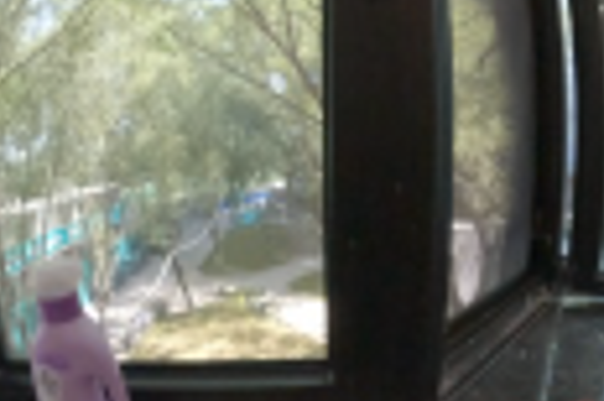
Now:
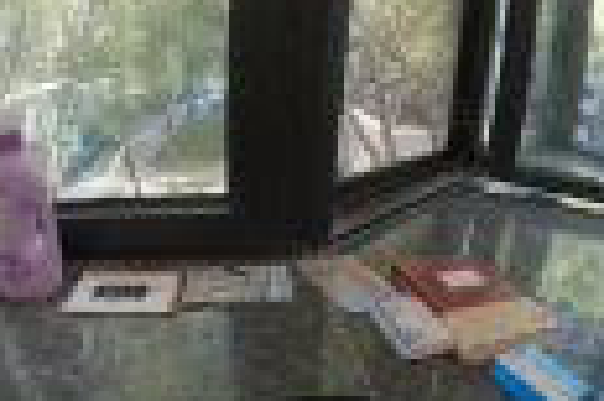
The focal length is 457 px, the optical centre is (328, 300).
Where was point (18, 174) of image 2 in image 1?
[78, 346]
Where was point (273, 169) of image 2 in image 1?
[380, 333]
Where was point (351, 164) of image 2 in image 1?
[450, 306]
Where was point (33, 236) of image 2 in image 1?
out of view
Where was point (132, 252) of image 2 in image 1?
out of view
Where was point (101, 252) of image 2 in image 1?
out of view
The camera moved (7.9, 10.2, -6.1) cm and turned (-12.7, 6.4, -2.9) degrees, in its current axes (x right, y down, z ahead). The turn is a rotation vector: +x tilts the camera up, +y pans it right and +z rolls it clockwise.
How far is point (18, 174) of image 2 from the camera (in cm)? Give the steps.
In image 1: (78, 346)
Lens distortion: too large to triangulate
Depth by eye ≈ 46.6 cm
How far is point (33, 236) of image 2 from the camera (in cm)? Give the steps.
In image 1: out of view, so can't triangulate
Depth by eye ≈ 52.1 cm
